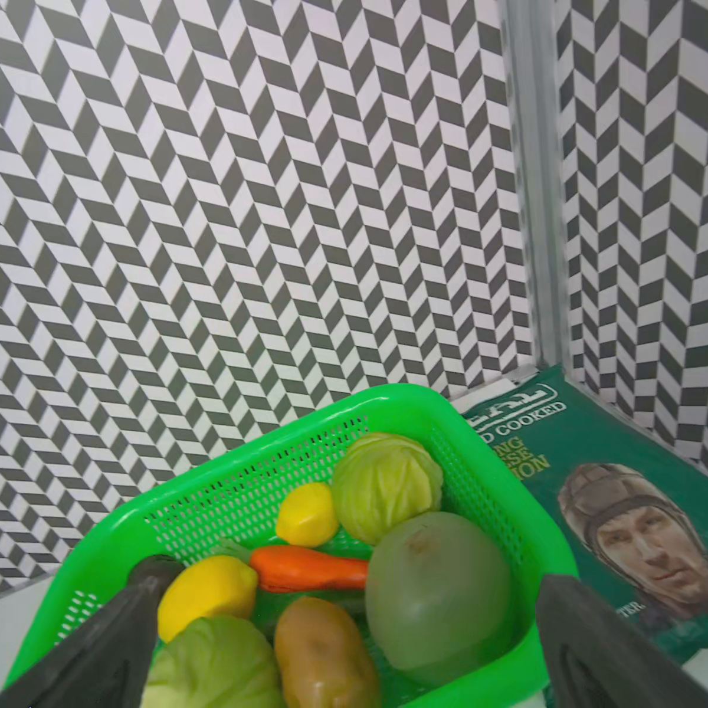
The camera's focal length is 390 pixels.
Does the end effector need a leftward or rightward shift to align with the green packet seen at column 704, row 520? Reply in plain English.
In this image, the green packet seen at column 704, row 520 sits on the gripper's right.
Approach-axis distance from fingertips to the green packet seen at column 704, row 520, please. Give it in cm. Reply in plain English.
Moving straight along its axis, the tool tip reaches the level of the green packet seen at column 704, row 520 after 13.7 cm.
